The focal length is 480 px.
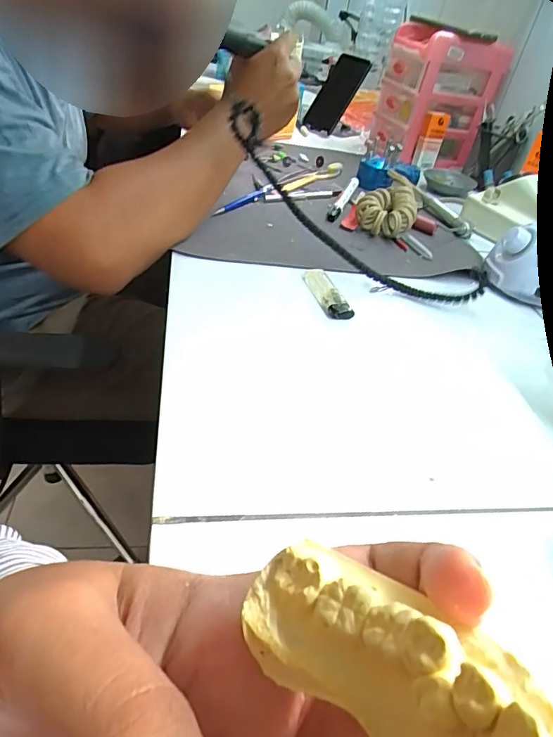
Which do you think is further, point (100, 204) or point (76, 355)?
point (76, 355)

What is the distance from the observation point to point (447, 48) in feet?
2.490

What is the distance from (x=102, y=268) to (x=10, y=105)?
6.07 inches

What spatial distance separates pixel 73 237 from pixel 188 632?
40.9cm

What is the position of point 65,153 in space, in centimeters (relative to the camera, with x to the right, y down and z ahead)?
(-19.0, -19.4, 43.3)

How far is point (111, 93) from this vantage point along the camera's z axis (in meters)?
1.048

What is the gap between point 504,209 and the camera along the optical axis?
65.0 centimetres

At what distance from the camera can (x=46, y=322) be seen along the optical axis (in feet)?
2.236

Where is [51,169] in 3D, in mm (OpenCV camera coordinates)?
(-198, -175, 422)

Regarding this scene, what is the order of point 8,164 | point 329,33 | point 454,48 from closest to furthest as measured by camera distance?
point 8,164 < point 454,48 < point 329,33

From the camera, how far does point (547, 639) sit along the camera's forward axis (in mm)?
250

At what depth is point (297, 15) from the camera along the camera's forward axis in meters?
1.428

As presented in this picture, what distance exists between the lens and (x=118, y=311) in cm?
76.7

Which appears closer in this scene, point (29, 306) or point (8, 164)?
point (8, 164)

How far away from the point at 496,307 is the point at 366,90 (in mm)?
673

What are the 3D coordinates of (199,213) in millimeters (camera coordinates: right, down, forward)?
(-80, -162, 499)

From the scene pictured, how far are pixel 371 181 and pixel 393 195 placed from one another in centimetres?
13.7

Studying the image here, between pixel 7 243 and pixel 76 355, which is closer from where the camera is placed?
pixel 7 243

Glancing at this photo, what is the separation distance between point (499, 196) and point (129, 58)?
2.320 ft

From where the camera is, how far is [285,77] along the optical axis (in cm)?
52.4

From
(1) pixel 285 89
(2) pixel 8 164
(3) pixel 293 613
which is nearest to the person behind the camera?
(3) pixel 293 613

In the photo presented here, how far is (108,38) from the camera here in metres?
0.882

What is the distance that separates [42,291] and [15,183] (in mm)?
266
